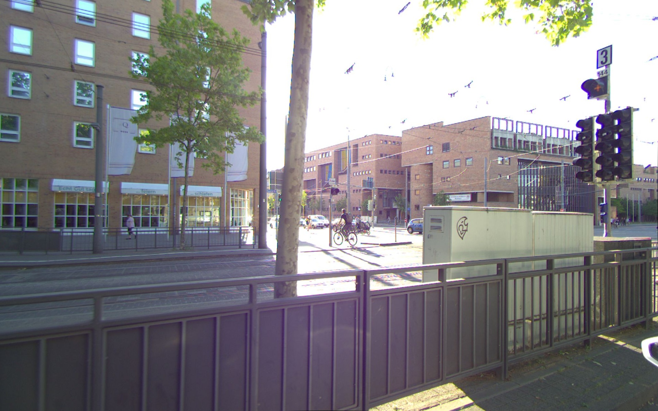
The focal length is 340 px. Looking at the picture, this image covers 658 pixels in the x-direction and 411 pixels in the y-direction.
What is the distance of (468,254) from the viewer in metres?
3.07

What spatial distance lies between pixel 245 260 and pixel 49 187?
19.9m

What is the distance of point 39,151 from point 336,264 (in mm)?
23329

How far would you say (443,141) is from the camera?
7086 cm

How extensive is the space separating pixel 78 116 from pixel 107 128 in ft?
17.2

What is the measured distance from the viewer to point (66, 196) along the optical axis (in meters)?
23.2

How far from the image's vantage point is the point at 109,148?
2033 cm

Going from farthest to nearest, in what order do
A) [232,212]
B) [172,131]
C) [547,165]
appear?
[547,165], [232,212], [172,131]

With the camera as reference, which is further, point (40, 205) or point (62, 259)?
point (40, 205)

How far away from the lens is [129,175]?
24.6 meters

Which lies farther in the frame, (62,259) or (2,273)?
(62,259)

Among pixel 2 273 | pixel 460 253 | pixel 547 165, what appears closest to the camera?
pixel 460 253

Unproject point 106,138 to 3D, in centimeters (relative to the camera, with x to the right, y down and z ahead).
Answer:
(-1349, -397, 2022)

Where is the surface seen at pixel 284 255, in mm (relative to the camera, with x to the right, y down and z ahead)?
(-1755, 1720, 12725)

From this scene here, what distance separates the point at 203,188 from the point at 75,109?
31.8 ft

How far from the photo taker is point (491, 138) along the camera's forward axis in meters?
64.5

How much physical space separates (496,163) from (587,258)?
67.8 meters

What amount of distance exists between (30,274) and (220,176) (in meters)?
20.1

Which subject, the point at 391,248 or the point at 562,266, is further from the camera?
the point at 391,248

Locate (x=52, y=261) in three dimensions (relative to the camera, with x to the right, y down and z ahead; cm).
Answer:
(-829, 152, 1003)

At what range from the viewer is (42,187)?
2230cm

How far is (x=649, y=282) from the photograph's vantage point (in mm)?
4431

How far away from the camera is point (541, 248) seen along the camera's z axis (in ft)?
11.6
